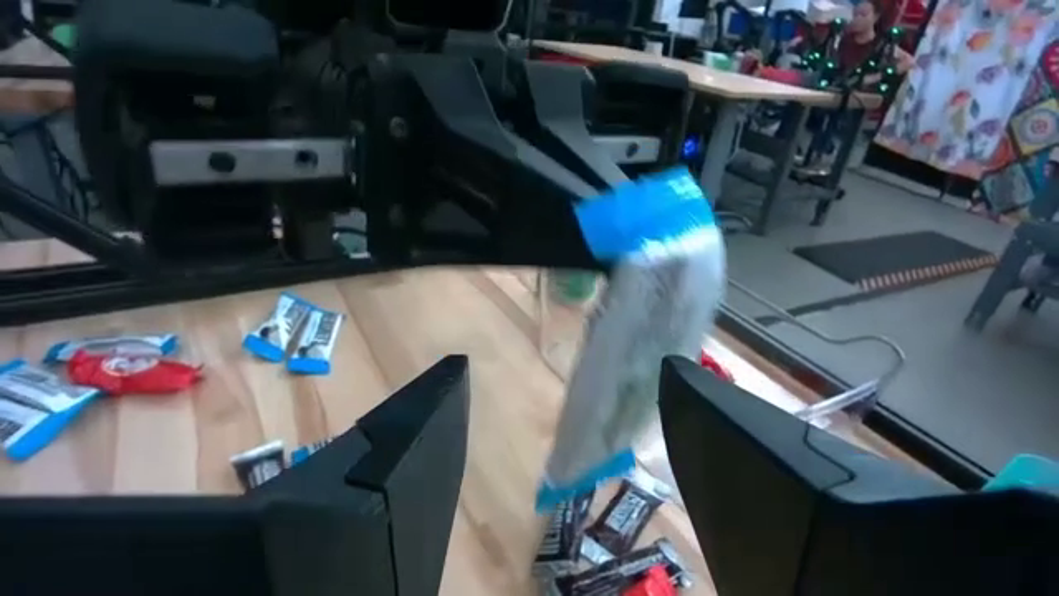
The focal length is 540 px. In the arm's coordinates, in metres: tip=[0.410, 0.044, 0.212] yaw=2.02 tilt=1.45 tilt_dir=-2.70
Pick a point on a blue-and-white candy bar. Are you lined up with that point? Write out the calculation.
Blue-and-white candy bar: pixel (644, 323)
Where the gripper would land if it went straight down: below the picture
Error right in the picture: about 0.014 m
Error up in the picture: about 0.015 m
Picture right, in the arm's axes = (cos(yaw), sin(yaw)) = (cos(2.02), sin(2.02)) = (-0.434, 0.901)
Picture up, in the arm's axes = (-sin(yaw), cos(yaw)) = (-0.901, -0.434)
Move = error right * picture right + error up * picture up = 0.014 * (-0.434, 0.901) + 0.015 * (-0.901, -0.434) = (-0.020, 0.006) m
Goal = tip + move = (0.410, 0.044) + (-0.020, 0.006) = (0.390, 0.050) m
Length of the move = sqrt((-0.020)^2 + 0.006^2) = 0.021 m
Lined up (within 0.02 m)? 0.021 >= 0.02, so no
